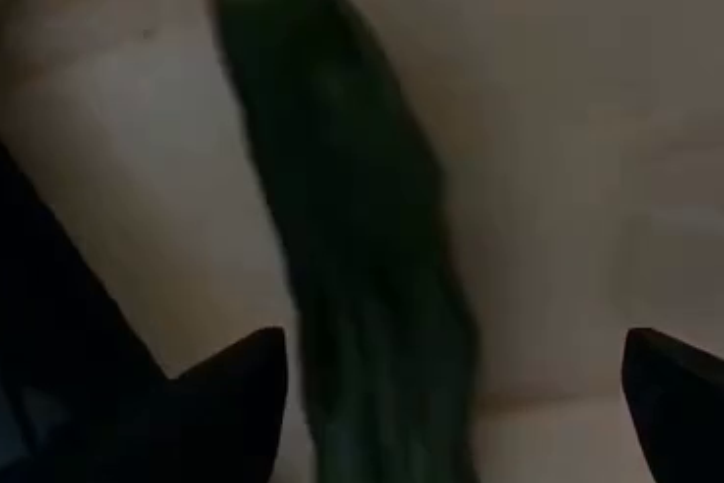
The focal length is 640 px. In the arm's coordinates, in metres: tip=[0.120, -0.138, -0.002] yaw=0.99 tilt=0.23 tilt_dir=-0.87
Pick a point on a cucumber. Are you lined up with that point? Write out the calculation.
Cucumber: at (363, 285)
Spot straight below the gripper: (463, 350)
Gap right in the picture ~ -0.017 m
Gap up in the picture ~ 0.014 m
Picture right, in the arm's axes = (cos(yaw), sin(yaw)) = (cos(0.99), sin(0.99)) = (0.549, 0.836)
Picture up, in the arm's axes = (-sin(yaw), cos(yaw)) = (-0.836, 0.549)
Move = gap right * picture right + gap up * picture up = -0.017 * (0.549, 0.836) + 0.014 * (-0.836, 0.549) = (-0.021, -0.007) m
Target = tip + move = (0.120, -0.138) + (-0.021, -0.007) = (0.099, -0.145) m
Length of the move = sqrt((-0.021)**2 + (-0.007)**2) = 0.022 m
Lined up (within 0.02 m)? 0.022 >= 0.02, so no
